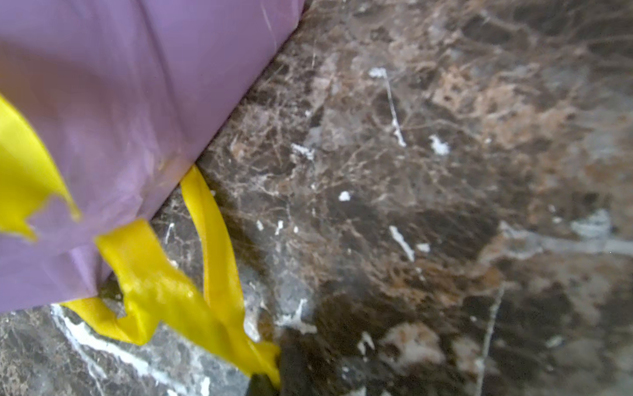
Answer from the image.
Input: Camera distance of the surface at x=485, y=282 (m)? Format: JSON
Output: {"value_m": 0.084}
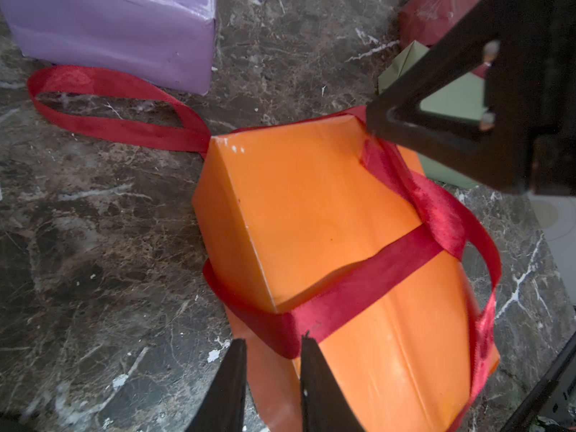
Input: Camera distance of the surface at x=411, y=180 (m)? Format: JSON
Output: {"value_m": 0.154}
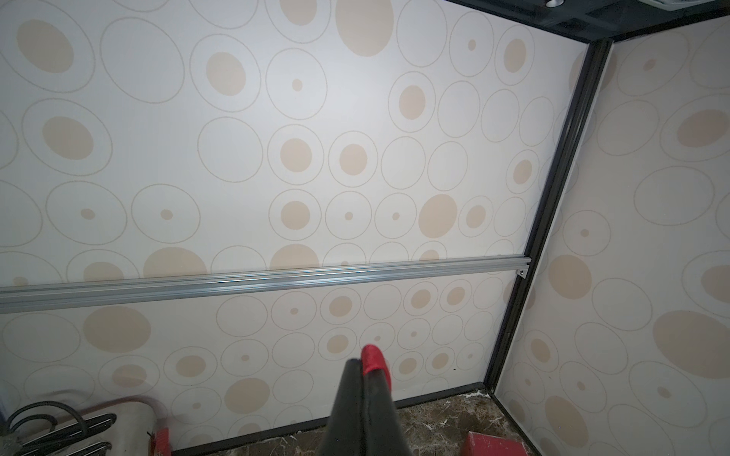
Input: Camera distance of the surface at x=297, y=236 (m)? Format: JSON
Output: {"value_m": 0.540}
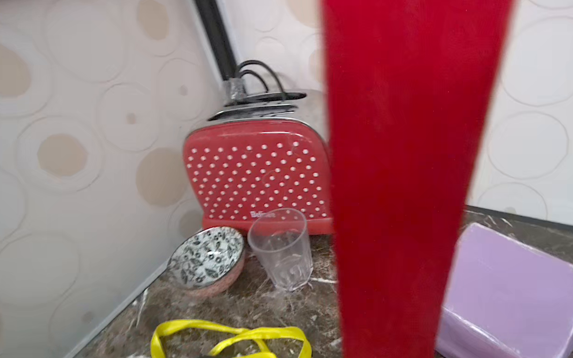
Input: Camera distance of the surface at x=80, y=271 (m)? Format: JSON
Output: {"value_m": 0.532}
